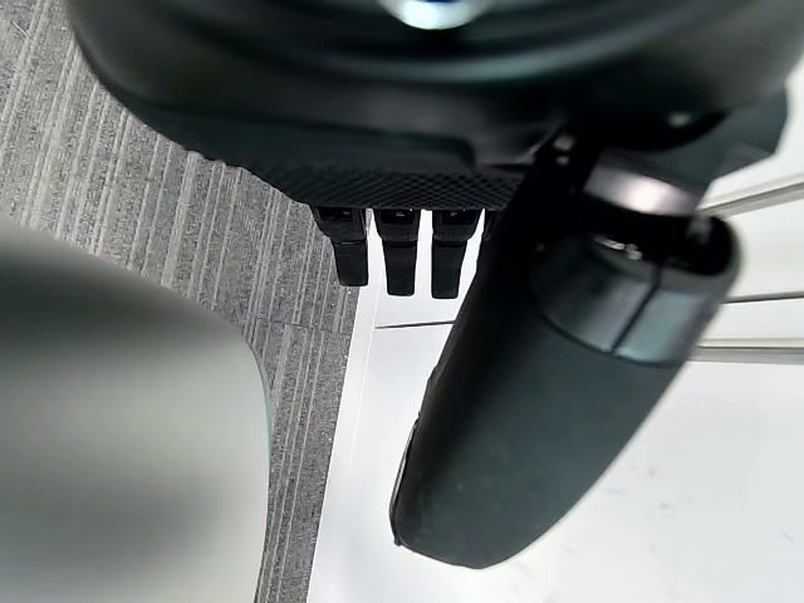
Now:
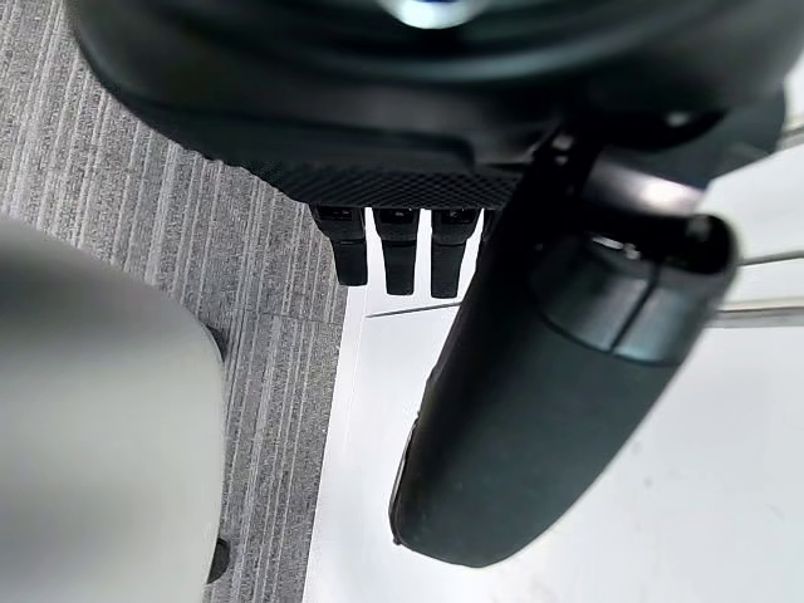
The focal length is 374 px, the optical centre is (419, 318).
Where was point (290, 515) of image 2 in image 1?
[295, 523]
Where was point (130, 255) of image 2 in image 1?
[146, 263]
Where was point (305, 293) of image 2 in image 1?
[316, 302]
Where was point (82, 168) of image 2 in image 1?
[103, 176]
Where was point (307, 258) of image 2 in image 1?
[318, 268]
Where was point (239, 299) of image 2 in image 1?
[251, 307]
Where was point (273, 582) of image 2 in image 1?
[276, 590]
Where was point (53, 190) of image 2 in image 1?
[74, 197]
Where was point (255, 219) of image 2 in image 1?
[270, 229]
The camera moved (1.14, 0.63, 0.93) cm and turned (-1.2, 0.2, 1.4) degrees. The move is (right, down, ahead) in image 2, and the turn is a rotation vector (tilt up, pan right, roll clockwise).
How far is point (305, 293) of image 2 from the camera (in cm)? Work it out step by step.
Same point in image 1: (316, 302)
Lens distortion: small
Corrected for the turn = (316, 302) rotated by (1.2, -0.2, -1.4) degrees = (314, 297)
Disparity in x = 314 - 305 = 9 px, too small to triangulate
Depth by eye ≈ 60.5 cm
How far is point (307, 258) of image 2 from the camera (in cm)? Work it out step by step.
Same point in image 1: (318, 268)
Lens distortion: small
Corrected for the turn = (318, 268) rotated by (1.2, -0.2, -1.4) degrees = (315, 262)
Disparity in x = 315 - 307 = 8 px, too small to triangulate
Depth by eye ≈ 60.7 cm
